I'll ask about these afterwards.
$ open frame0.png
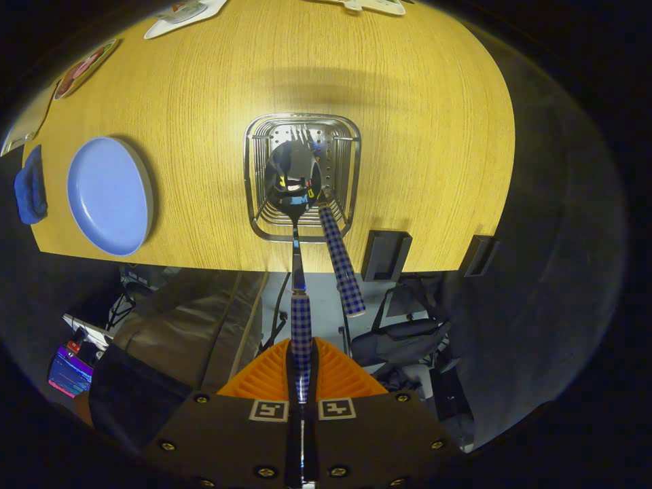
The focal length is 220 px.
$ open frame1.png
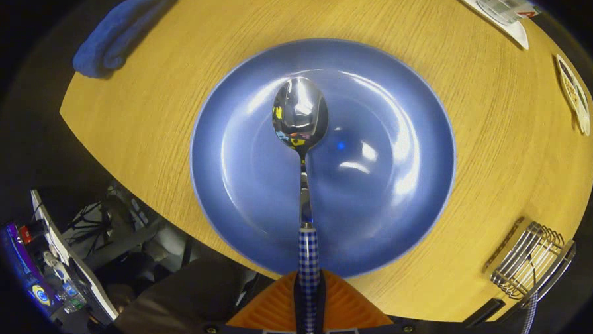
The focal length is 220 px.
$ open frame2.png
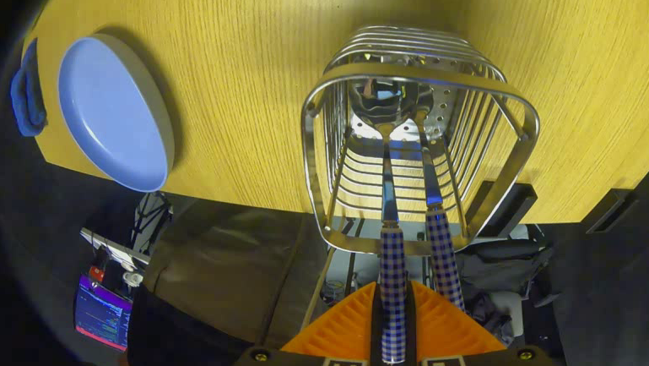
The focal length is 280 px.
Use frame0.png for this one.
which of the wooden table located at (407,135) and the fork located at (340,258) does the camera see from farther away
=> wooden table
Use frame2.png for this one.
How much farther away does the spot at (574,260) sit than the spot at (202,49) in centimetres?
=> 46.0
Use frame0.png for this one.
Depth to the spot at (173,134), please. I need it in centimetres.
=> 18.9
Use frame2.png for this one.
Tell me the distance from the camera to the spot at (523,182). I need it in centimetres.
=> 22.6
